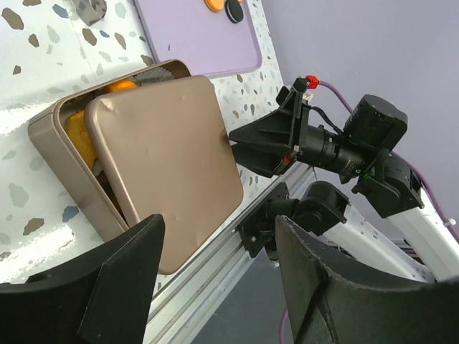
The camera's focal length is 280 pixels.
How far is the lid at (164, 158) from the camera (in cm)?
29.1
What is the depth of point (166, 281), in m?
0.36
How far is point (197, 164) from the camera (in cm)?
32.7
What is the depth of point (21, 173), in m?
0.25
